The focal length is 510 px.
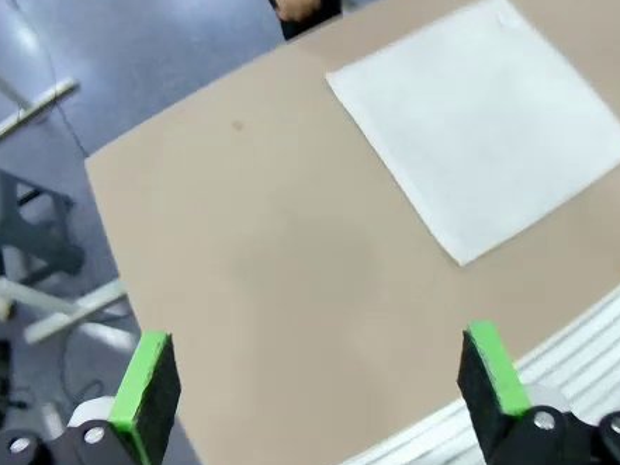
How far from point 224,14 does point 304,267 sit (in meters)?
1.679

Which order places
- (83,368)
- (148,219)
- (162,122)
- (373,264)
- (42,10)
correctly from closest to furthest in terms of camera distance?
1. (373,264)
2. (148,219)
3. (162,122)
4. (83,368)
5. (42,10)

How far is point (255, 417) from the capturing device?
0.628 metres

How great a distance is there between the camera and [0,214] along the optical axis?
1.406 meters

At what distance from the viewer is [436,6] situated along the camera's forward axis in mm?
783

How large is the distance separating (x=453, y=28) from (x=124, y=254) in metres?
0.629

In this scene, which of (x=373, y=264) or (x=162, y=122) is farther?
(x=162, y=122)

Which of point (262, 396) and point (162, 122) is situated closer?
point (262, 396)

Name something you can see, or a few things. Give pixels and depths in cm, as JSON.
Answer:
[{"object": "towel", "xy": [482, 122], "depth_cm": 70.0}]

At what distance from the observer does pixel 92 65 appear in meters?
2.058

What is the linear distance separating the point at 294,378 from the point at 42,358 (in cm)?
143.8

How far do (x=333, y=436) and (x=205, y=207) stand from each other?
0.366 m

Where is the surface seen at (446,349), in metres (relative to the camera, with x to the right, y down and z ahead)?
(0.169, 0.147, 0.613)

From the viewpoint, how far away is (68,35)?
2.162 metres

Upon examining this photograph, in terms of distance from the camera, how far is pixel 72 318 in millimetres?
1653

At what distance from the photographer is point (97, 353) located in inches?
64.51

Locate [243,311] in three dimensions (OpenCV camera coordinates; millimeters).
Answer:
(-88, 106, 676)

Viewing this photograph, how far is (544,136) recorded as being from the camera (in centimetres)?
67.6
